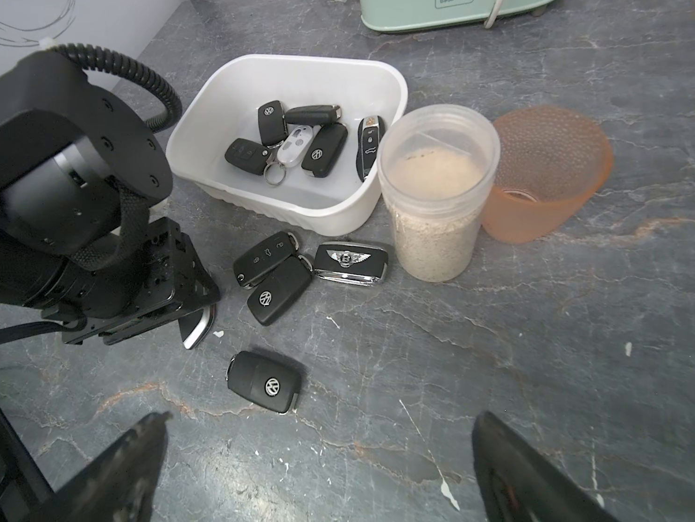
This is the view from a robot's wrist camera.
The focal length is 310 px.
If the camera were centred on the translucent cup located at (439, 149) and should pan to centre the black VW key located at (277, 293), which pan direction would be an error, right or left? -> right
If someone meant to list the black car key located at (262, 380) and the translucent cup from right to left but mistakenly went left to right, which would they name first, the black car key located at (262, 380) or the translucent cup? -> the black car key
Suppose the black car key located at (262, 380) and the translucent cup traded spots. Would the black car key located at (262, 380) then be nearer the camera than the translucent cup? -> yes
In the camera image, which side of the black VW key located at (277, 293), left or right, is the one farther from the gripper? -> left
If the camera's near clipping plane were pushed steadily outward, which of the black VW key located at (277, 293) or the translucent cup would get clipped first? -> the translucent cup
